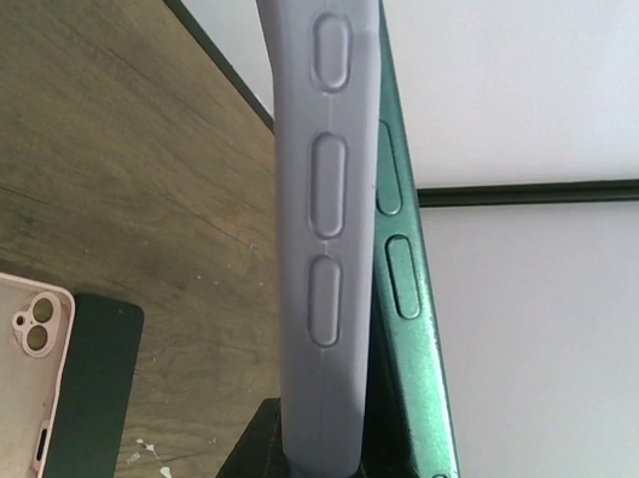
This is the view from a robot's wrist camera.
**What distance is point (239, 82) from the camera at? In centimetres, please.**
59.2 centimetres.

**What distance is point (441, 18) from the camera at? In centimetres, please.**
48.1 centimetres.

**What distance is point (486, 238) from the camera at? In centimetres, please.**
85.6 centimetres.

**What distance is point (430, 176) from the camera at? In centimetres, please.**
84.5 centimetres.

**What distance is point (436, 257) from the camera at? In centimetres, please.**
87.3 centimetres.

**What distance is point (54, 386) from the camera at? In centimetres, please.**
30.2 centimetres.

